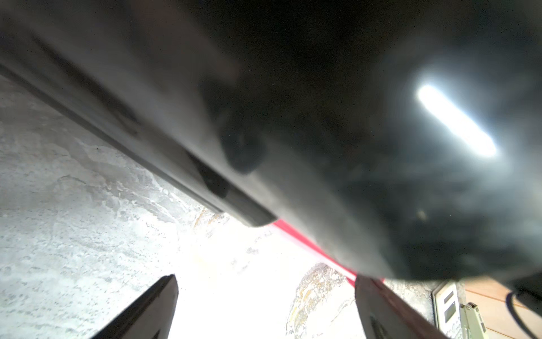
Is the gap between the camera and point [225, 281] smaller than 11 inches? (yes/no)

yes

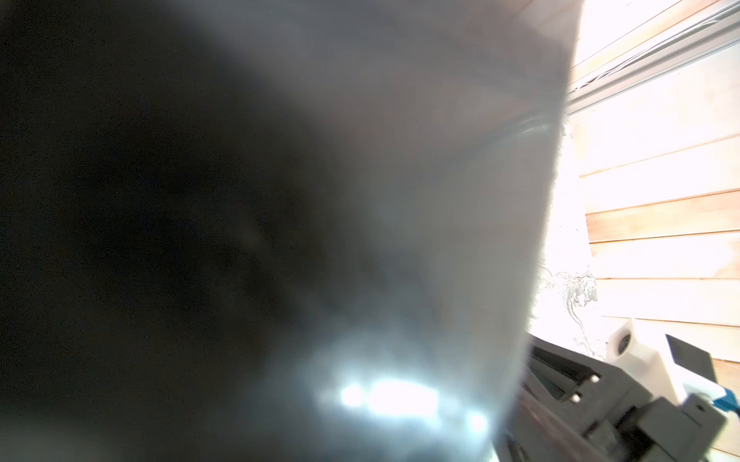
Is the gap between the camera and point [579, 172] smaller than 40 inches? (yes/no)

yes

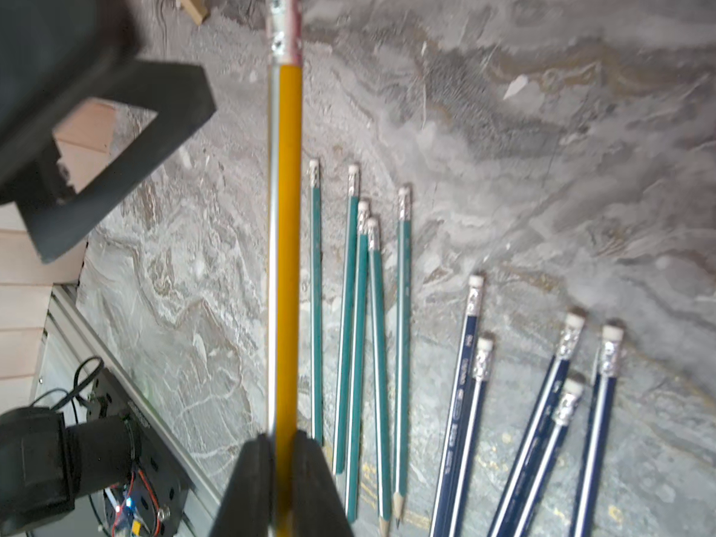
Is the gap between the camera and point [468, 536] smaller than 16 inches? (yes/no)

yes

